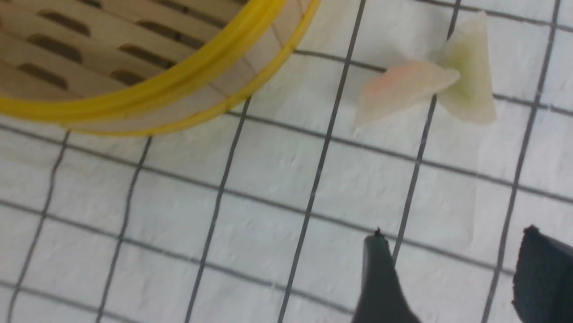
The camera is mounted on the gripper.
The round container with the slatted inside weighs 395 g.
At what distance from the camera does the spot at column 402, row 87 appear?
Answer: 19.7 cm.
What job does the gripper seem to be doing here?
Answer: Probably picking up small food-like pieces
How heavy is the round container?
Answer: 395 g
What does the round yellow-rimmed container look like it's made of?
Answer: It looks like woven bamboo or wood, or plastic made to resemble it.
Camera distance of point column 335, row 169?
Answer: 21.8 cm.
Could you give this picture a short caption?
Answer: Robot gripper above a white grid-lined surface
